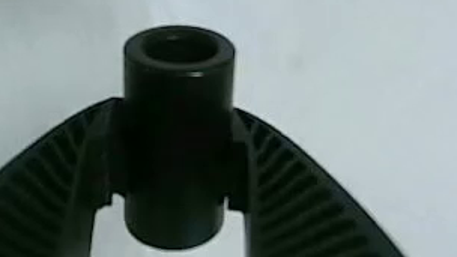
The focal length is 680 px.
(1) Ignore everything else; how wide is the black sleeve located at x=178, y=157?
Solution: 2.5 cm wide.
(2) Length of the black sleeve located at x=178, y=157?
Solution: Around 4.5 cm, longest side.
